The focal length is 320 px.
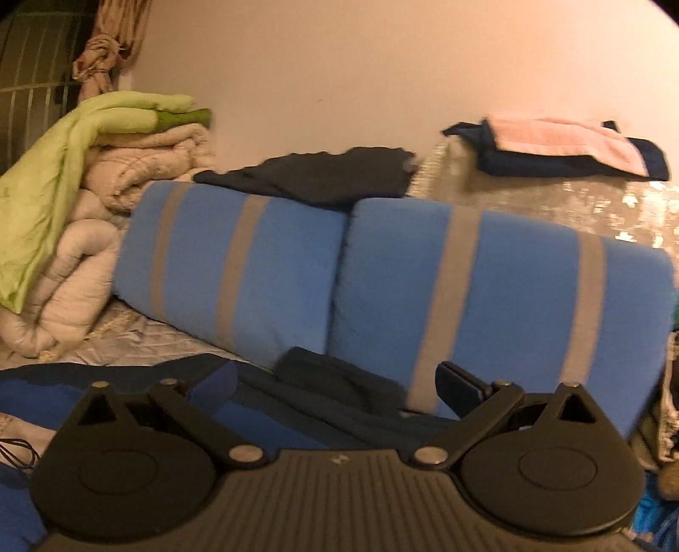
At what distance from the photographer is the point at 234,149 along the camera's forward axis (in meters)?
0.89

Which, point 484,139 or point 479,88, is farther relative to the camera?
point 479,88

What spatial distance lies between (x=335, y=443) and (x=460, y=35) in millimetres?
864

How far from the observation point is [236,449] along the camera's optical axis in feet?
0.19

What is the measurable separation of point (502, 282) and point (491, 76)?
515 millimetres

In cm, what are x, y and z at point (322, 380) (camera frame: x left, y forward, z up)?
(2.6, 44.3, -13.1)

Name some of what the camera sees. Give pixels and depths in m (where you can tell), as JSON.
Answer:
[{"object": "curtain", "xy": [106, 51]}, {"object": "dark blue garment", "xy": [297, 403], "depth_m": 0.429}, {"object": "beige quilts", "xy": [76, 263], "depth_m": 0.553}, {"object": "shiny cover", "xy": [594, 208], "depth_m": 0.395}]

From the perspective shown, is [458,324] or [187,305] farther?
[187,305]

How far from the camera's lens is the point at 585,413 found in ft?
0.20

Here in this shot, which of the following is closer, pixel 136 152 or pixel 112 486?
pixel 112 486

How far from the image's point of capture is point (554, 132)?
0.38m

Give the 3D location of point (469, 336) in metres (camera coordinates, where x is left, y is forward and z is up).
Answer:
(-0.173, 0.399, -0.064)

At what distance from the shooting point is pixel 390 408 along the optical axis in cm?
41.0

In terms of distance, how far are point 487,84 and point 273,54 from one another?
0.61 meters

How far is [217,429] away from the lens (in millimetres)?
63

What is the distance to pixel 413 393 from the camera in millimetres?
435

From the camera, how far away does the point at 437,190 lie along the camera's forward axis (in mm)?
511

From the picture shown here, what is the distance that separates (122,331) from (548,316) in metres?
0.81
